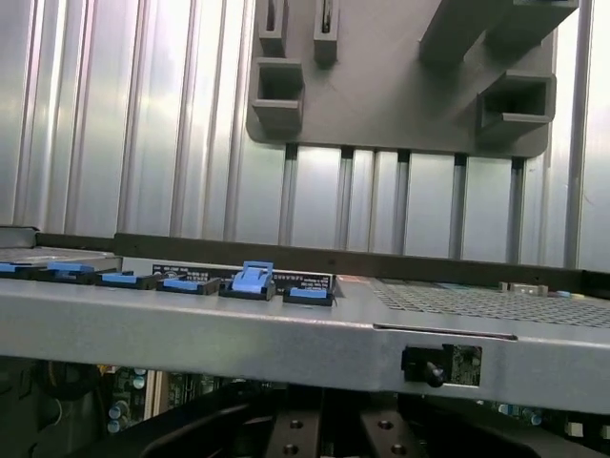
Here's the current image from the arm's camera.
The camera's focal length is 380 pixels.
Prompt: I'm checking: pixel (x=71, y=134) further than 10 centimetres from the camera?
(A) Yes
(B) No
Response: A

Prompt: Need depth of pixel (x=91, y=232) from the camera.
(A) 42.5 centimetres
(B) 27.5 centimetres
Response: B

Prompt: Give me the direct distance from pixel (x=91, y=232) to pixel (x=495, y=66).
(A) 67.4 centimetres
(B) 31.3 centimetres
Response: B

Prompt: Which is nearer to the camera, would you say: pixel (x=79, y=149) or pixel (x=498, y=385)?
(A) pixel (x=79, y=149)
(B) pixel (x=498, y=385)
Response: B

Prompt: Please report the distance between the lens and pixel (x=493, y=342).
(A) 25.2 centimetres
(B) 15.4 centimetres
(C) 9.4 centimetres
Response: C

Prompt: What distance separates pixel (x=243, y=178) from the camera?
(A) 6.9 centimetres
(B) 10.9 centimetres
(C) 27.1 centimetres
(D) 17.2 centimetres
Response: C

